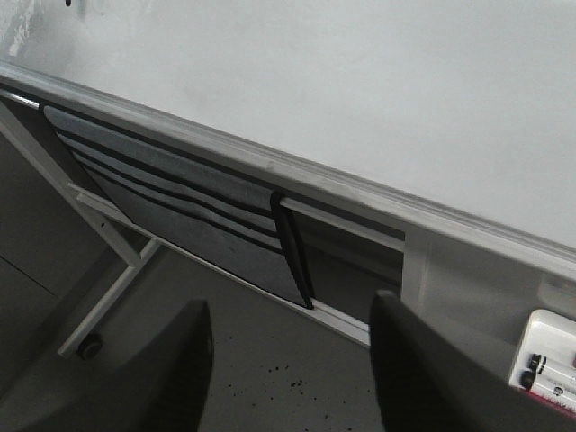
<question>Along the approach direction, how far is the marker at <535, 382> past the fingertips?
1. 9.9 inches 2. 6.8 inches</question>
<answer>2. 6.8 inches</answer>
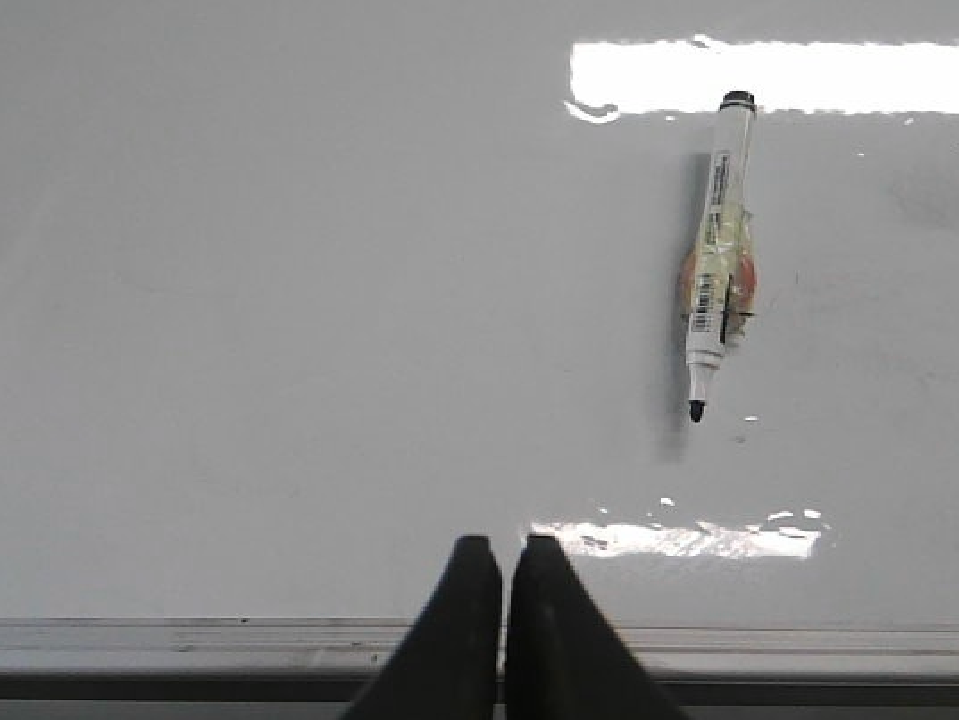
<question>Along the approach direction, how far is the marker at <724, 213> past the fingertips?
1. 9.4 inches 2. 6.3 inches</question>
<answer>1. 9.4 inches</answer>
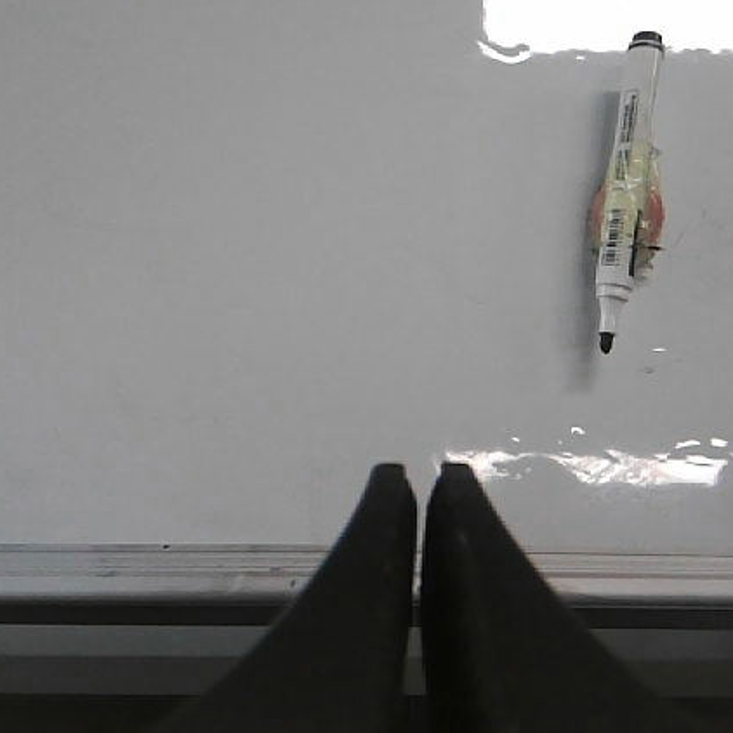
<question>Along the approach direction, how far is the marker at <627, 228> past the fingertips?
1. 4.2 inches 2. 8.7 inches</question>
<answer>2. 8.7 inches</answer>
